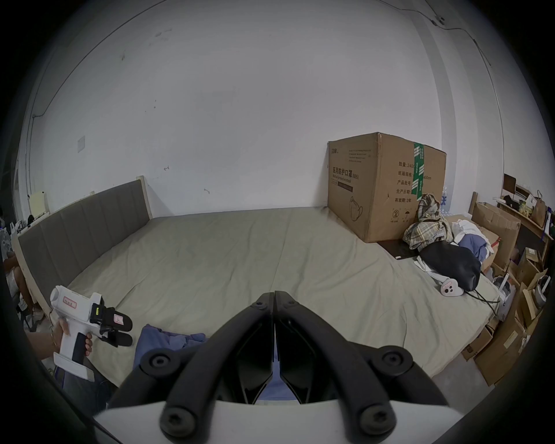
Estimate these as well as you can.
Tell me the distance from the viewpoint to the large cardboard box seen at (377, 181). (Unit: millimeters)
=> 591 mm
